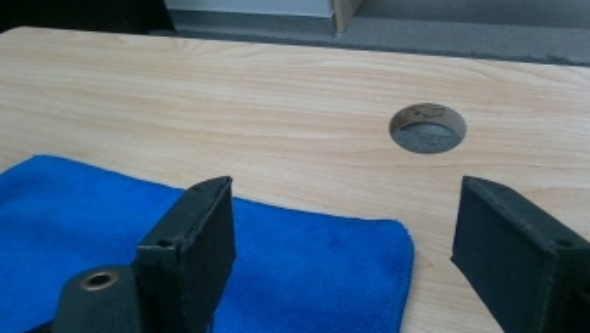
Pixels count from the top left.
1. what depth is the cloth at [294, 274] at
7.4 inches from the camera.
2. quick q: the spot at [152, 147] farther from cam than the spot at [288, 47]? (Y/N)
N.
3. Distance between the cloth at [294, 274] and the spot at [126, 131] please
~7.9 inches
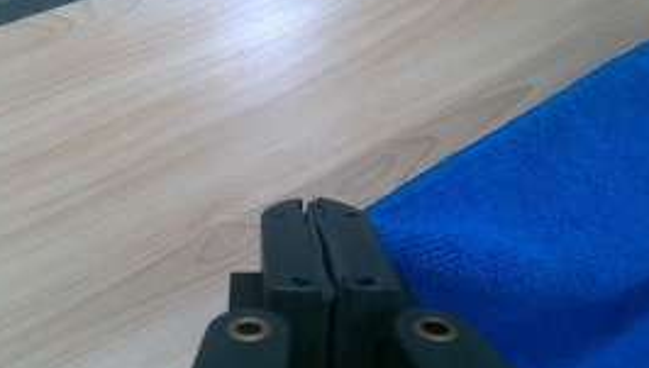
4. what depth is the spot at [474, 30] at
12.9 inches from the camera.
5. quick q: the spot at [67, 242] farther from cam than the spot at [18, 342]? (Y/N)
Y.
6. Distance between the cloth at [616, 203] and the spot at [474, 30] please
~7.2 inches
